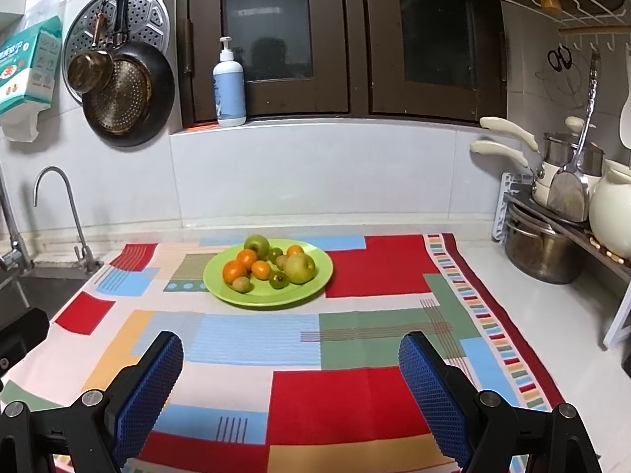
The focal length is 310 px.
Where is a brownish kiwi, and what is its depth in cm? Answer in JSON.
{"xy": [243, 283], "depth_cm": 47.8}
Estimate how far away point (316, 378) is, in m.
0.327
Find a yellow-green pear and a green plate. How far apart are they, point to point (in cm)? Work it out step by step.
Yellow-green pear: at (301, 267), depth ≈ 47.9 cm
Green plate: at (316, 287), depth ≈ 46.6 cm
Difference in the image plane ≈ 3.8 cm
Depth difference = 47.9 - 46.6 = 1.3 cm
Distance = sqrt(difference in the image plane^2 + depth difference^2) = sqrt(3.8^2 + 1.3^2) = 4.0 cm
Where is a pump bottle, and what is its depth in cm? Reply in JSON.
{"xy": [229, 89], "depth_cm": 53.3}
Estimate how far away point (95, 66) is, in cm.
41.5
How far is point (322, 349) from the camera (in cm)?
36.8
